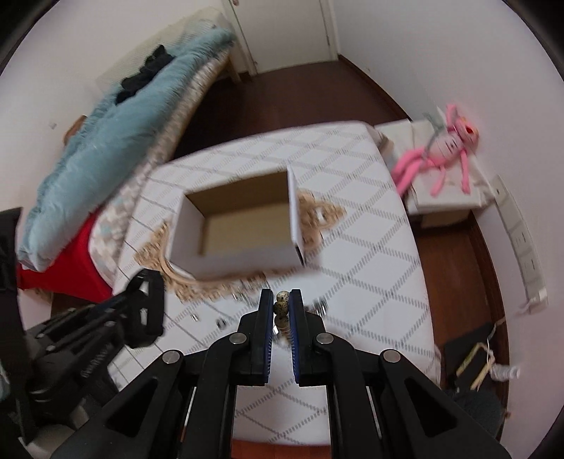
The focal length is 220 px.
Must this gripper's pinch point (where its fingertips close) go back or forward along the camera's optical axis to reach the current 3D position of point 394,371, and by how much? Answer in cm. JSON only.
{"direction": "back", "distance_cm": 7.6}

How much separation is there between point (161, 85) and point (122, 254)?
2.382 feet

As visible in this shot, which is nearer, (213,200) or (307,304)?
(307,304)

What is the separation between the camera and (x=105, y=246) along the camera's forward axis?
1.338ft

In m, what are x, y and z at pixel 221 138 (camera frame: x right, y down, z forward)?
(-0.382, -0.654, 1.265)

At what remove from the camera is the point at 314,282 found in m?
0.281

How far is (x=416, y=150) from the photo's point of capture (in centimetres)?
61.1

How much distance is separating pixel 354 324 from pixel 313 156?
0.979 feet

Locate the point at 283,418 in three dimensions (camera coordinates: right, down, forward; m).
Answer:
(0.003, 0.223, 0.205)

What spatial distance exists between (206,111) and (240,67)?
68.6cm

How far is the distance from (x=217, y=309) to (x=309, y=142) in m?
0.351

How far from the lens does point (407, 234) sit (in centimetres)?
27.7

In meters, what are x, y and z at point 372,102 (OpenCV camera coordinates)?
(0.612, -0.908, 1.142)

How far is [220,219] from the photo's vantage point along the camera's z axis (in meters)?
0.363

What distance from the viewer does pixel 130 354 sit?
284mm

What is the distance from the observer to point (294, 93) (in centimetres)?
136.8

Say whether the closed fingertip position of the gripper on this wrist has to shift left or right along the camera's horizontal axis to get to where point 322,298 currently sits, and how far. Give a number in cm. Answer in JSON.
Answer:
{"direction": "right", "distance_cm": 5.2}

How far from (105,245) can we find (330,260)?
51.3cm

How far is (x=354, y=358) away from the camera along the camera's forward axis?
2.50 inches

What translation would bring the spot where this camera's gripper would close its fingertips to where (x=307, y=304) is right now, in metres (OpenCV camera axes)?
(0.033, 0.046, 0.140)

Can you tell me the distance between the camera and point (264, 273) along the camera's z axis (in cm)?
30.3

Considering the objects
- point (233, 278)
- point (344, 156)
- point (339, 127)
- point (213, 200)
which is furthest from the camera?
point (339, 127)

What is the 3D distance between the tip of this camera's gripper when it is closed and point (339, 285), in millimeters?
162

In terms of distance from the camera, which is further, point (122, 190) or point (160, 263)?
point (122, 190)

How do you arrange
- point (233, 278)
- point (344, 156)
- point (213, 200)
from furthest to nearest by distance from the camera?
point (344, 156)
point (213, 200)
point (233, 278)

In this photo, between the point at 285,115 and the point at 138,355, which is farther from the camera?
the point at 285,115

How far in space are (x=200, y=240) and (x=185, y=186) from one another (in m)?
0.164
